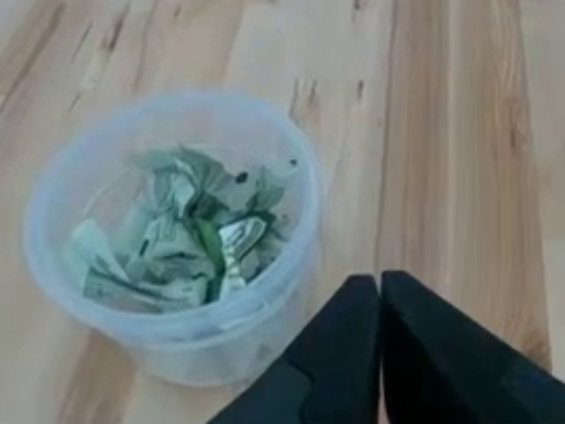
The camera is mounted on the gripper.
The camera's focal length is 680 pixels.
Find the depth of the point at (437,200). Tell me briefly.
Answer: Roughly 13.0 in from the viewpoint.
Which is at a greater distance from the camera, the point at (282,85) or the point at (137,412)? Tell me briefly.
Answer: The point at (282,85) is more distant.
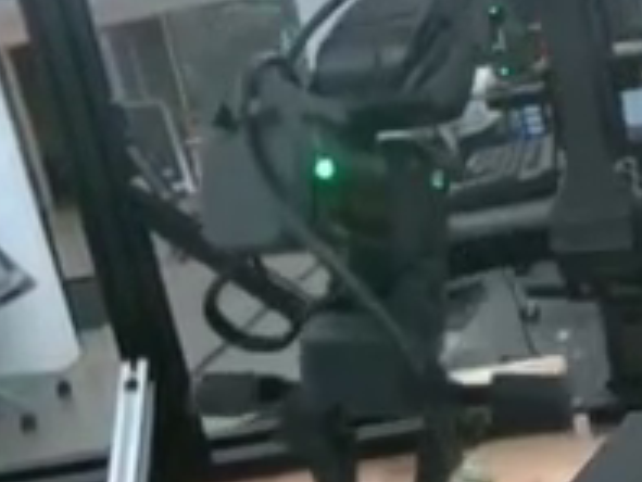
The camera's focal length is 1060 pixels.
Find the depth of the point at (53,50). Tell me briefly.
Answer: Roughly 31.4 in from the viewpoint.
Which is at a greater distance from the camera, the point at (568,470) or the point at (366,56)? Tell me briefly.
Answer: The point at (568,470) is more distant.
